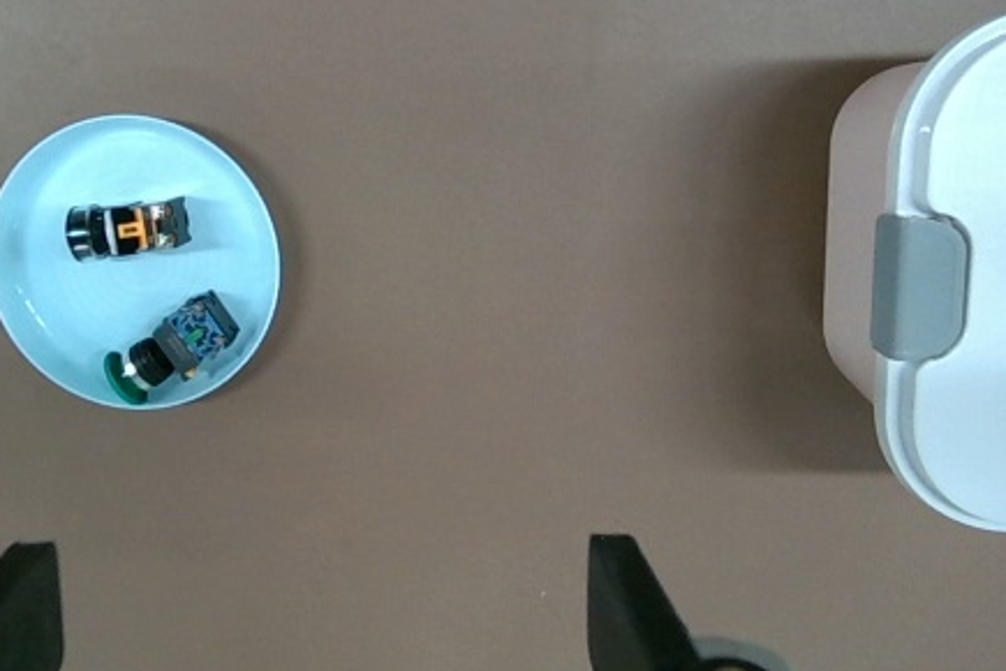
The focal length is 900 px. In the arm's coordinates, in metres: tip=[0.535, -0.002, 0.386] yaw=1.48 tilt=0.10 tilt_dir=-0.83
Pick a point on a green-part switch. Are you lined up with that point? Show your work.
Green-part switch: at (174, 348)
Where the gripper would land: (414, 211)
Error right in the picture ~ -0.146 m
Error up in the picture ~ -0.077 m
Picture right, in the arm's axes = (cos(yaw), sin(yaw)) = (cos(1.48), sin(1.48)) = (0.091, 0.996)
Picture up, in the arm's axes = (-sin(yaw), cos(yaw)) = (-0.996, 0.091)
Move = error right * picture right + error up * picture up = -0.146 * (0.091, 0.996) + (-0.077) * (-0.996, 0.091) = (0.063, -0.152) m
Goal = tip + move = (0.535, -0.002) + (0.063, -0.152) = (0.598, -0.154) m
Length of the move = sqrt(0.063**2 + (-0.152)**2) = 0.165 m
Lined up (within 0.02 m)? 0.165 >= 0.02, so no
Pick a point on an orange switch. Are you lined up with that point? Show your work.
Orange switch: at (130, 227)
Where the gripper would land: (414, 211)
Error right in the picture ~ -0.166 m
Error up in the picture ~ -0.001 m
Picture right, in the arm's axes = (cos(yaw), sin(yaw)) = (cos(1.48), sin(1.48)) = (0.091, 0.996)
Picture up, in the arm's axes = (-sin(yaw), cos(yaw)) = (-0.996, 0.091)
Move = error right * picture right + error up * picture up = -0.166 * (0.091, 0.996) + (-0.001) * (-0.996, 0.091) = (-0.014, -0.165) m
Goal = tip + move = (0.535, -0.002) + (-0.014, -0.165) = (0.521, -0.167) m
Length of the move = sqrt((-0.014)**2 + (-0.165)**2) = 0.166 m
Lined up (within 0.02 m)? 0.166 >= 0.02, so no
